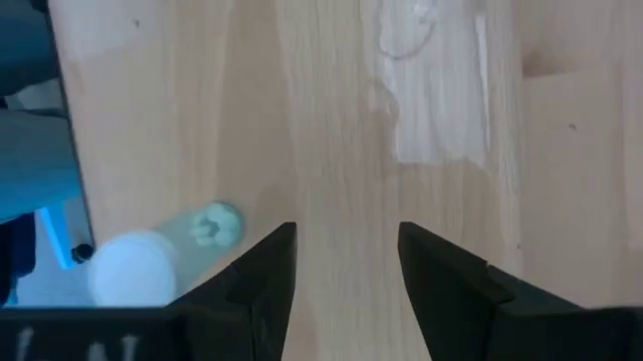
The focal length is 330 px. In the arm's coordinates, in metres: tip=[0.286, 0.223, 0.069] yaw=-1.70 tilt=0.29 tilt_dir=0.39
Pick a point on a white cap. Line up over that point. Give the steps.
White cap: pixel (133, 266)
Spot straight below the gripper: (354, 214)
Gap right in the image ≈ -0.060 m
Gap up in the image ≈ -0.005 m
Image right, in the arm's axes = (cos(yaw), sin(yaw)) = (cos(-1.70), sin(-1.70)) = (-0.129, -0.992)
Image up, in the arm's axes = (-sin(yaw), cos(yaw)) = (0.992, -0.129)
Move = gap right * image right + gap up * image up = -0.060 * (-0.129, -0.992) + (-0.005) * (0.992, -0.129) = (0.003, 0.060) m
New position = tip + move = (0.286, 0.223) + (0.003, 0.060) = (0.289, 0.283) m
Distance to move = sqrt(0.003^2 + 0.060^2) = 0.060 m
Lined up before moving (within 0.02 m)? 0.060 >= 0.02, so no
